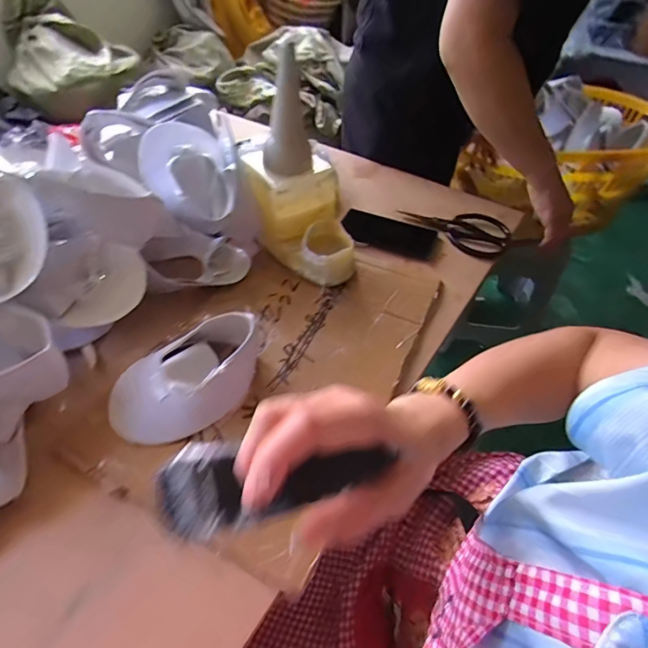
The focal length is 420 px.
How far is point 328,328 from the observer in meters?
0.523

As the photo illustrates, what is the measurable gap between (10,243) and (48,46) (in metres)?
2.225

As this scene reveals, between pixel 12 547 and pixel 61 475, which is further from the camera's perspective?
pixel 61 475

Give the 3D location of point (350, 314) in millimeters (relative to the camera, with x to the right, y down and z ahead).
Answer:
(34, -12, 541)

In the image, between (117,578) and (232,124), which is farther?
(232,124)

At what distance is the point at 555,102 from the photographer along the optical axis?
1.095 meters

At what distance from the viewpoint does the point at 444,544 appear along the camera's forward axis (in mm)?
437

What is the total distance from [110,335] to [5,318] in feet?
0.363

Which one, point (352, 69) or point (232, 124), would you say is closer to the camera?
point (352, 69)

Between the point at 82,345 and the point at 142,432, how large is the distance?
16.2 centimetres

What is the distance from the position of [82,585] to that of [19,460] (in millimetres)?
141

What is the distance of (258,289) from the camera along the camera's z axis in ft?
1.884

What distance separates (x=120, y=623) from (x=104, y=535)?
0.224ft

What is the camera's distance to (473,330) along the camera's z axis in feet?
4.526

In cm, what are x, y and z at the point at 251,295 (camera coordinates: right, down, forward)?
(-9.9, -4.0, 56.7)

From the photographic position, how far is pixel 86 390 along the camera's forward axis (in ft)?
1.500

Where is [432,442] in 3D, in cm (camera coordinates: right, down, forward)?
(6.6, 7.2, 25.2)

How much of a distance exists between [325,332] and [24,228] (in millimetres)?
341

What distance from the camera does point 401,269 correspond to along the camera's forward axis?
2.010 feet

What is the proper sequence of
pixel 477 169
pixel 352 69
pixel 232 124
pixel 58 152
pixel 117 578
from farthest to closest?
pixel 477 169
pixel 232 124
pixel 352 69
pixel 58 152
pixel 117 578

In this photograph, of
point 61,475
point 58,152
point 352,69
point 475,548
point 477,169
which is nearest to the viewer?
point 475,548

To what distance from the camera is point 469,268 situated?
2.045ft

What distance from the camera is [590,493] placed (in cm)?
20.5
